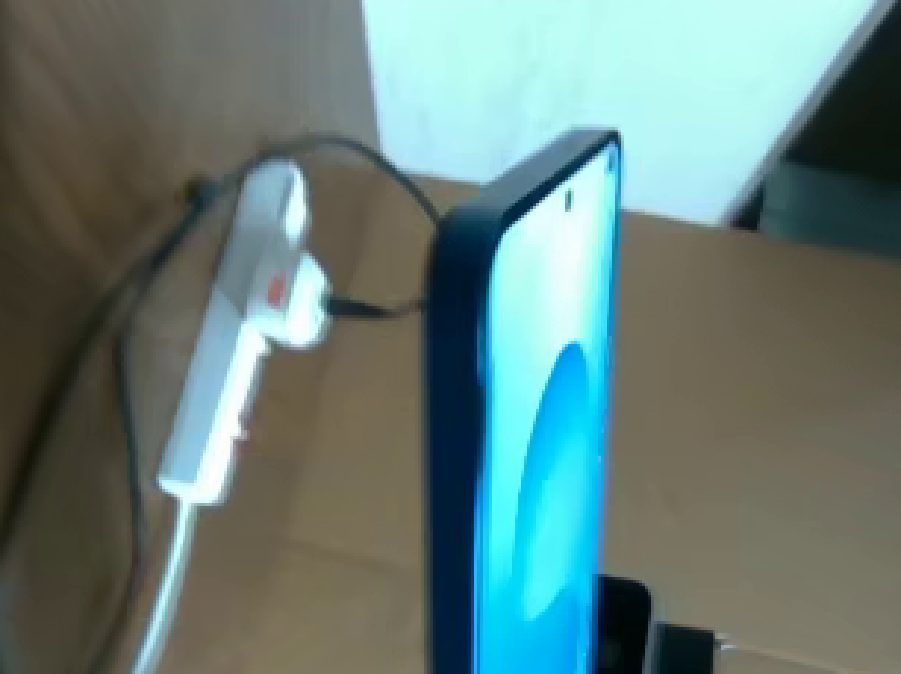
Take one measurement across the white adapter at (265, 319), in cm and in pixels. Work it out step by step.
Physical size: about 20.1 cm
Edges: (212, 503), (305, 184)
Apparent size = sqrt((305 - 212)^2 + (503 - 184)^2) = 332 px
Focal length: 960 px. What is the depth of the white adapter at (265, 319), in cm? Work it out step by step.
Depth = focal length * physical size / apparent size = 960 * 20.1 / 332 = 58.1 cm
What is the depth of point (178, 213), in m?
0.47
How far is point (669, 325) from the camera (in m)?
0.99
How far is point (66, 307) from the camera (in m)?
0.38
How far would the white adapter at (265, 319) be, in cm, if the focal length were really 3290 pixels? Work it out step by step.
Depth = focal length * physical size / apparent size = 3290 * 20.1 / 332 = 199.2 cm
